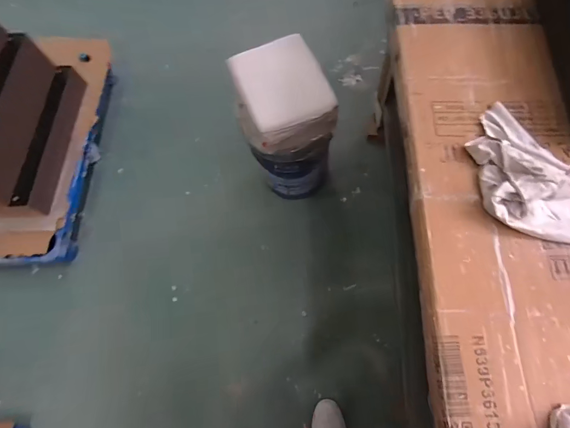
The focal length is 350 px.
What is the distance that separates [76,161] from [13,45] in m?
0.377

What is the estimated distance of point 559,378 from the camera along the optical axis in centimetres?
46.8

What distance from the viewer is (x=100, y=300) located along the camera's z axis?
140.9 centimetres

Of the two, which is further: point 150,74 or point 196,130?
point 196,130

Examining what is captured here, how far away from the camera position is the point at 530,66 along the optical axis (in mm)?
625

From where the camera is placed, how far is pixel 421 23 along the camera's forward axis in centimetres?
67.8

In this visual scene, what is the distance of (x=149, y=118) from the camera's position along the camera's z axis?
167.2cm

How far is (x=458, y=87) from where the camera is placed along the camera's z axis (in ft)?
2.051

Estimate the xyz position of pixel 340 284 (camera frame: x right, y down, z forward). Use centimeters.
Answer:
(19.7, 24.0, 123.0)

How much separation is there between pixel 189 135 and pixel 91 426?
1.239m

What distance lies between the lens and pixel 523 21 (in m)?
0.657

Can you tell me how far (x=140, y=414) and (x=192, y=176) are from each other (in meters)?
1.013

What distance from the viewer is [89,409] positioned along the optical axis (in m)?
1.244

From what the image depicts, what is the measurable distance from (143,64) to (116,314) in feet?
3.617

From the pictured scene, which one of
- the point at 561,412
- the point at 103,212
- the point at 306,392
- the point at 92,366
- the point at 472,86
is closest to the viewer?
the point at 561,412

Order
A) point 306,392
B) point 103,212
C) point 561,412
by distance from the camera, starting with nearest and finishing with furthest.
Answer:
point 561,412 → point 306,392 → point 103,212

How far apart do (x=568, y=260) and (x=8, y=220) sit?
1374 mm

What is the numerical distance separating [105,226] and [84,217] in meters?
0.107

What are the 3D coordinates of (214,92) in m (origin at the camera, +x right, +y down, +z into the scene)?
(-0.373, -0.665, 1.939)

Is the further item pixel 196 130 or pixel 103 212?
pixel 196 130

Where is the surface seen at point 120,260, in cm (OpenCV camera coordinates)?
(-65.4, 18.2, 150.8)

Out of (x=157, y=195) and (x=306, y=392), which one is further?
(x=157, y=195)

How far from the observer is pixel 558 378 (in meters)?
0.468
